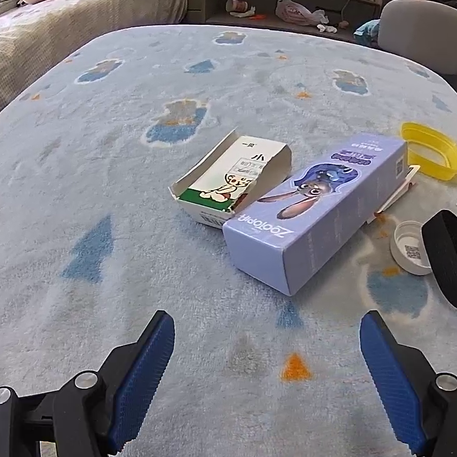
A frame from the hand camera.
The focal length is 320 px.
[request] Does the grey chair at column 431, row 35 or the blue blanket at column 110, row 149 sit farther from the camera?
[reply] grey chair
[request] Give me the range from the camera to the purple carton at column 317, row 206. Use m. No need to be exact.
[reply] 0.16
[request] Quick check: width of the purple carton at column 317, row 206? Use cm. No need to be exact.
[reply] 5
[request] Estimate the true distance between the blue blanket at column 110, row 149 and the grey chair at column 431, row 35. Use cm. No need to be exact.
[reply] 92
